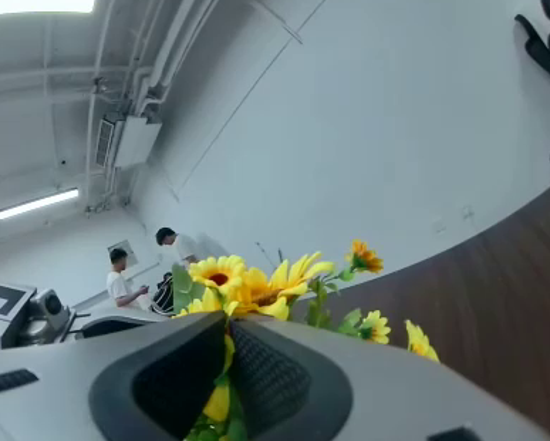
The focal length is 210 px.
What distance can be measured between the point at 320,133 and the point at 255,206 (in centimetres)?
97.4

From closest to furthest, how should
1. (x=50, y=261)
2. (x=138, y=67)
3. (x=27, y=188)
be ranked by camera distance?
(x=138, y=67) → (x=27, y=188) → (x=50, y=261)

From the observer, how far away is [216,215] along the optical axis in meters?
2.555

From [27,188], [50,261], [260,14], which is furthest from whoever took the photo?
[50,261]

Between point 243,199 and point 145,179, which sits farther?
point 145,179

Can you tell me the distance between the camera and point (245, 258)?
8.397 ft

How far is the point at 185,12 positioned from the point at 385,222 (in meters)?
2.164

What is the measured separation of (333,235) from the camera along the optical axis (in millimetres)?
1855

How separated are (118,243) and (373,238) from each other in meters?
4.194

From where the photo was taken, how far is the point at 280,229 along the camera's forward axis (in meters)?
2.120

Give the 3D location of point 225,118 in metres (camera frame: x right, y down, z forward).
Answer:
(-0.466, -1.011, 1.943)

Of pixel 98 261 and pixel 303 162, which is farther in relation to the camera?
pixel 98 261

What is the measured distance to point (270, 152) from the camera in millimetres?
1855

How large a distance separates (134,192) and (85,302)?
2289 millimetres

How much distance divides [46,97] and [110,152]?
1030 millimetres

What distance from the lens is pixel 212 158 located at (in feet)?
7.341

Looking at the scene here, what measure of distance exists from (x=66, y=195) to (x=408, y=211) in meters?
3.713

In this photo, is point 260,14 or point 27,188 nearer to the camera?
point 260,14

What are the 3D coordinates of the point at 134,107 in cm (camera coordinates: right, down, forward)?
(-150.0, -125.0, 182.7)

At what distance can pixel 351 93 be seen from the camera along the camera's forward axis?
1.340m

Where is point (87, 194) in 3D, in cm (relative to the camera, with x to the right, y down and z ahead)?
(-289.1, -37.6, 252.2)

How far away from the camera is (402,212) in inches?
58.50

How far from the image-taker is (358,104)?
1.354 m
